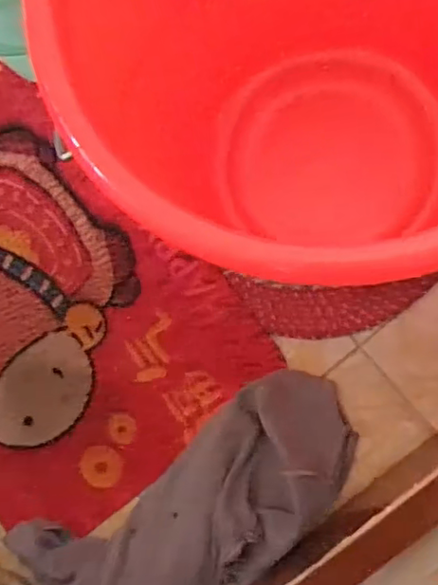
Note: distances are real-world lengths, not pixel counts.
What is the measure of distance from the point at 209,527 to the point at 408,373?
26.6 cm

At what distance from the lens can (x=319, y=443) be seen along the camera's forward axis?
24.23 inches

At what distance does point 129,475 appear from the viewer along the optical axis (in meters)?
0.67

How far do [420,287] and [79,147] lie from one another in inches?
16.68

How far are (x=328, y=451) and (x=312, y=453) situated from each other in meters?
0.02

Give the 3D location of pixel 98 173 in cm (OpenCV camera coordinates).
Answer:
(-6.8, -6.6, 33.8)

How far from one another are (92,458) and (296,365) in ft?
0.83

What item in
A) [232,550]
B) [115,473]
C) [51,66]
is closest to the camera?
[51,66]

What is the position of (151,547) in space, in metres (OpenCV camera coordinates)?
(-0.074, 0.281, 0.627)

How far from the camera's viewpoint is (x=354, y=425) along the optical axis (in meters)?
0.62

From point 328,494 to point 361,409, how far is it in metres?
0.10

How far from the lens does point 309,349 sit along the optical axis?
2.147 ft

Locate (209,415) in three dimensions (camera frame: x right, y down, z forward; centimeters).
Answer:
(-1.0, 13.3, 62.4)

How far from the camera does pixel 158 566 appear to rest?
62.4 centimetres

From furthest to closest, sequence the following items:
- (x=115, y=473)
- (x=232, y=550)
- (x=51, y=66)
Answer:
(x=115, y=473) > (x=232, y=550) > (x=51, y=66)

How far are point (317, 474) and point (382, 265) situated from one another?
34.3cm

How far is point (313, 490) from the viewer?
610 mm

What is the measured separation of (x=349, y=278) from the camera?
0.34 meters

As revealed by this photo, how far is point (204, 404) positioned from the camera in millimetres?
623

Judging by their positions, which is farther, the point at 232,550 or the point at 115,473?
the point at 115,473

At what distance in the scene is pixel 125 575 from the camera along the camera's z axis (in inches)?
24.78

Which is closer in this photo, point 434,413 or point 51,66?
point 51,66

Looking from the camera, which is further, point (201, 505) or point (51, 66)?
point (201, 505)
